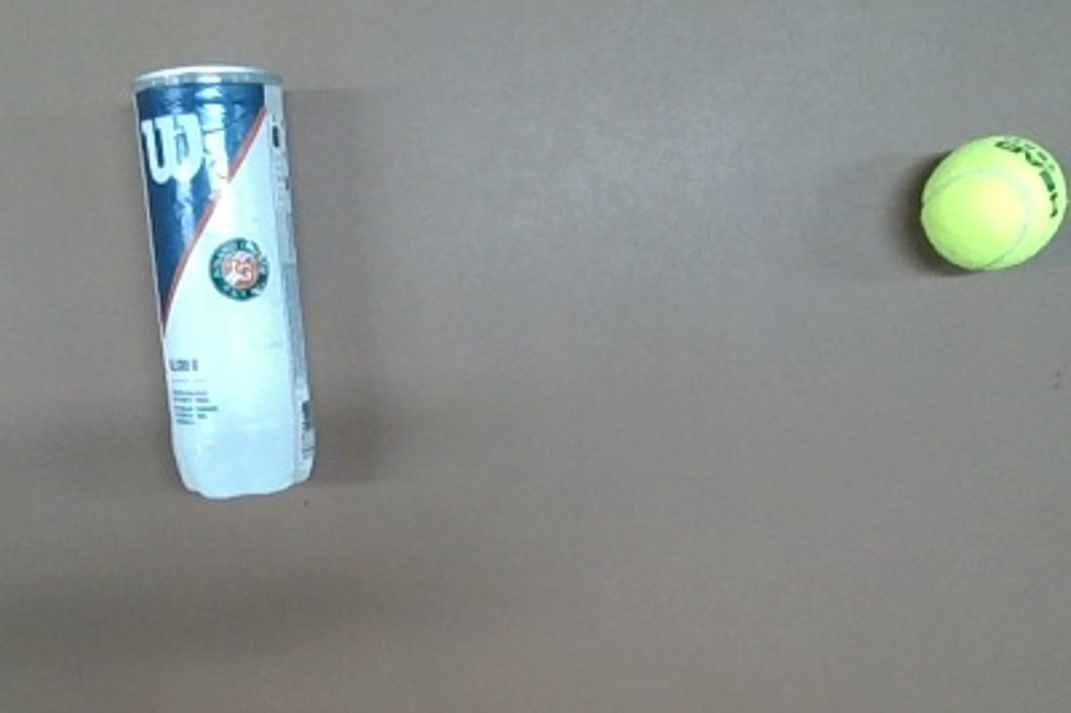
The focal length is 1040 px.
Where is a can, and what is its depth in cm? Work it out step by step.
Pixel: (209, 121)
Edges: (206, 68), (246, 493)
Span in the image = sqrt((246 - 206)**2 + (493 - 68)**2) = 427 px
True span ~ 20.5 cm
Distance from the camera = focal length * true span / span in the image = 1040 * 20.5 / 427 = 49.9 cm
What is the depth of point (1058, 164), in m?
0.55
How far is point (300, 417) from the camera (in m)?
0.54
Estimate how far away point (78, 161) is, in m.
0.56
